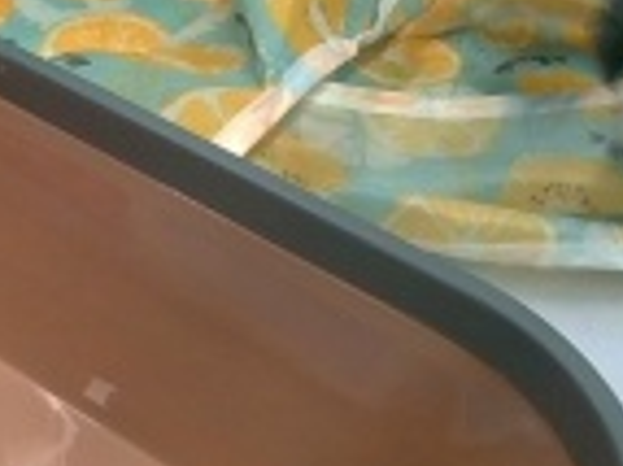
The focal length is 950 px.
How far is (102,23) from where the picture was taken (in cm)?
34.2

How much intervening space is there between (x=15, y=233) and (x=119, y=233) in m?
0.031

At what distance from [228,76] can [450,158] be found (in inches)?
3.19

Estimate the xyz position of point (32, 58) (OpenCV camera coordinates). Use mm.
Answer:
(-55, -34, 180)

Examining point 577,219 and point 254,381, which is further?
point 577,219

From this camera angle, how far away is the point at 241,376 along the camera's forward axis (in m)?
0.191

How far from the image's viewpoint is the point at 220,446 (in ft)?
0.674

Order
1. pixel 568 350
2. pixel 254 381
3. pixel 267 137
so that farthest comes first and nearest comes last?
pixel 267 137 > pixel 254 381 > pixel 568 350

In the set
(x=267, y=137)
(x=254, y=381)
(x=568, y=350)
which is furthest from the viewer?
(x=267, y=137)

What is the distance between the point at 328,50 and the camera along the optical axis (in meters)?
0.334

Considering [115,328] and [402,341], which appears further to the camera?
[115,328]

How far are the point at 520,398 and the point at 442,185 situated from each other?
162 millimetres

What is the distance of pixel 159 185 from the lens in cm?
17.4

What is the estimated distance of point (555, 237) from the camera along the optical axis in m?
0.299

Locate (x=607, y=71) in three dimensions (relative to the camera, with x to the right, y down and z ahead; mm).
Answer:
(86, -48, 293)

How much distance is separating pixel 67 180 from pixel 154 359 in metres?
0.044

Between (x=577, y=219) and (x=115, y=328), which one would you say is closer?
(x=115, y=328)

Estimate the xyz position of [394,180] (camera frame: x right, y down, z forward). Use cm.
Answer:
(2.5, -1.7, 30.8)

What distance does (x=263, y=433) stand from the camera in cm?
19.6

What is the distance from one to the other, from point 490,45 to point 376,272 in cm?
22.5

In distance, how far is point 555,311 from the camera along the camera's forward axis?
0.941 ft

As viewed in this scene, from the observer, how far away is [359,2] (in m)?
0.368
